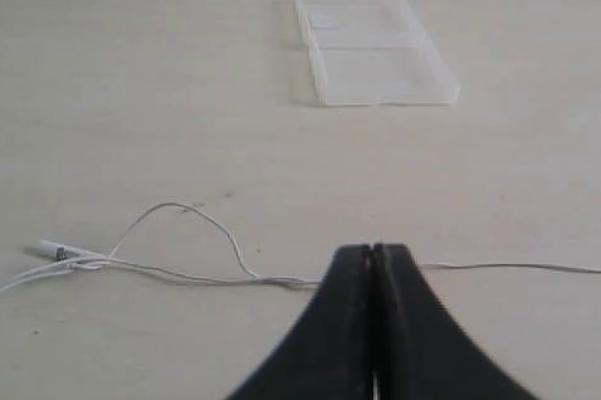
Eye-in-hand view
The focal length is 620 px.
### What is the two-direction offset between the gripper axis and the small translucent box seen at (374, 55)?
Go 0.6 cm to the right and 6.1 cm down.

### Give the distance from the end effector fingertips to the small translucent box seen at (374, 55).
About 43.2 cm straight-line.

